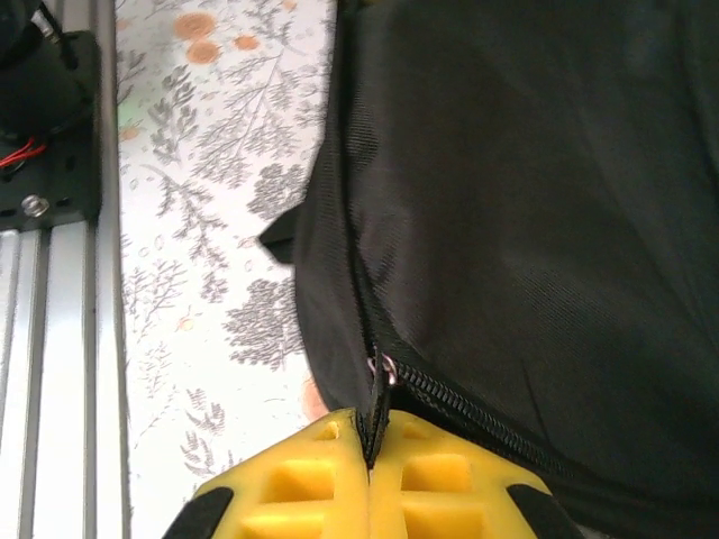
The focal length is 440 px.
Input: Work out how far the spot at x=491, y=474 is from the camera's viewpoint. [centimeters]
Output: About 6.6cm
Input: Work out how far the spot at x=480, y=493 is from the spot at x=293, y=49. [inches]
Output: About 16.0in
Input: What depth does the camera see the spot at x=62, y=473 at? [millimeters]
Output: About 221mm
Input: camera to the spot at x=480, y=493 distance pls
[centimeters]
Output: About 6.1cm
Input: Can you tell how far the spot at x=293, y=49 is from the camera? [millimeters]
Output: About 388mm
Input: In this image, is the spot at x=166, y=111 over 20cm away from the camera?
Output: Yes
